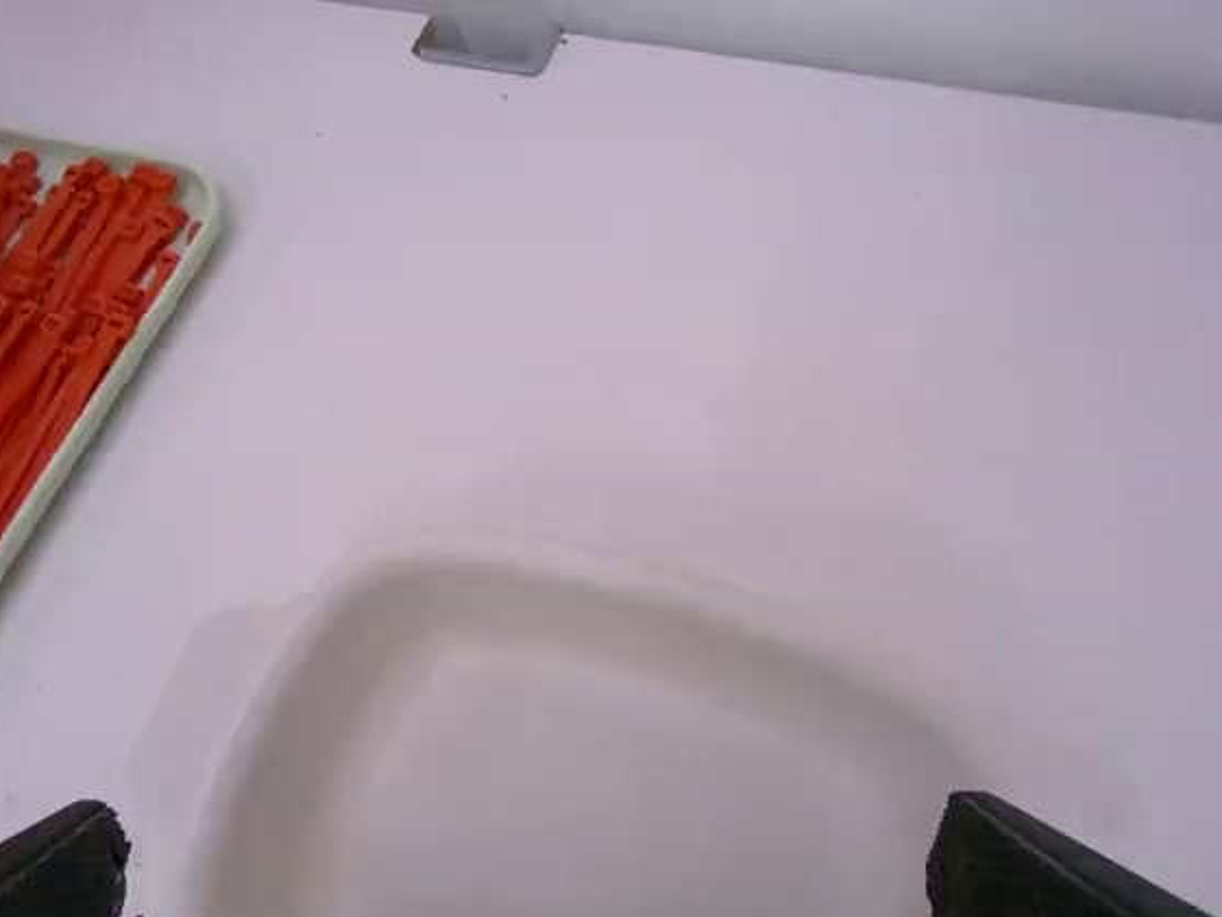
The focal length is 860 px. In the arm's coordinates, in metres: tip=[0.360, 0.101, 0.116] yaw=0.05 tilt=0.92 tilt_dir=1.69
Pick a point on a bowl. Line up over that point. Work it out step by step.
Bowl: at (591, 807)
Where the gripper would land: (593, 910)
Gap right in the picture: about 0.000 m
Gap up in the picture: about 0.026 m
Picture right, in the arm's axes = (cos(yaw), sin(yaw)) = (cos(0.05), sin(0.05)) = (0.999, 0.050)
Picture up, in the arm's axes = (-sin(yaw), cos(yaw)) = (-0.050, 0.999)
Move = gap right * picture right + gap up * picture up = 0.000 * (0.999, 0.050) + 0.026 * (-0.050, 0.999) = (-0.001, 0.026) m
Goal = tip + move = (0.360, 0.101) + (-0.001, 0.026) = (0.359, 0.127) m
Distance to move = sqrt((-0.001)^2 + 0.026^2) = 0.026 m
Lined up to begin with (within 0.02 m)? 0.026 >= 0.02, so no
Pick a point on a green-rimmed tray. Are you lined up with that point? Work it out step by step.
Green-rimmed tray: at (203, 214)
Where the gripper would land: (593, 910)
Gap right in the picture: about -0.149 m
Gap up in the picture: about 0.263 m
Picture right, in the arm's axes = (cos(yaw), sin(yaw)) = (cos(0.05), sin(0.05)) = (0.999, 0.050)
Picture up, in the arm's axes = (-sin(yaw), cos(yaw)) = (-0.050, 0.999)
Move = gap right * picture right + gap up * picture up = -0.149 * (0.999, 0.050) + 0.263 * (-0.050, 0.999) = (-0.162, 0.255) m
Goal = tip + move = (0.360, 0.101) + (-0.162, 0.255) = (0.198, 0.356) m
Distance to move = sqrt((-0.162)^2 + 0.255^2) = 0.302 m
Lined up (within 0.02 m)? 0.302 >= 0.02, so no
